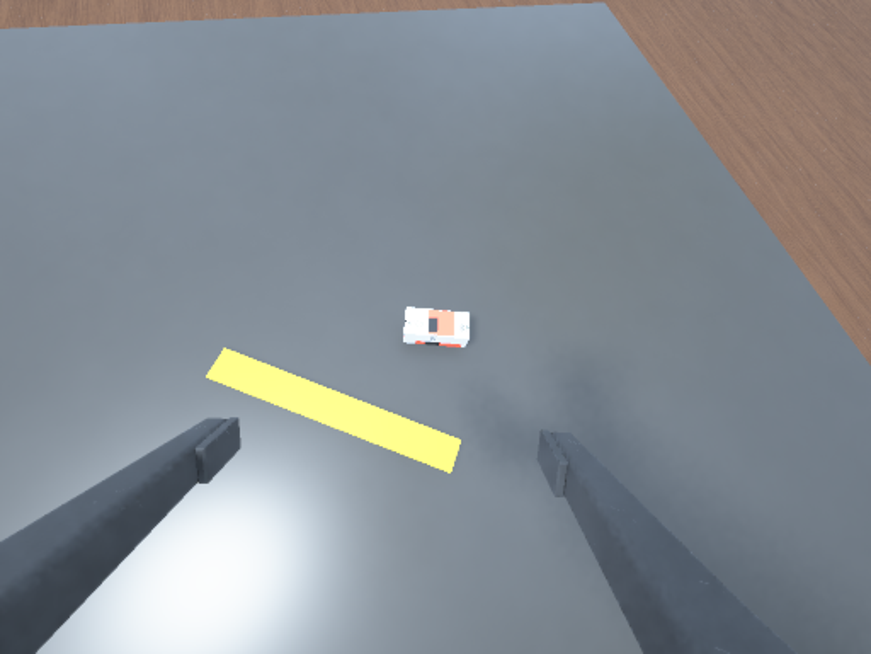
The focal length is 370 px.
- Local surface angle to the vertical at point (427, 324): 90°
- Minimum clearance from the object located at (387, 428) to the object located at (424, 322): 8.0 cm
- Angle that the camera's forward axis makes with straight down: 24°
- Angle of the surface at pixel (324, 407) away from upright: 90°
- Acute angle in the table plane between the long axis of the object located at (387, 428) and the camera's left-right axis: 20°
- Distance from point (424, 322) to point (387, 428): 12.0 cm
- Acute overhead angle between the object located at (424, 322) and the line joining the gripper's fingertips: 1°
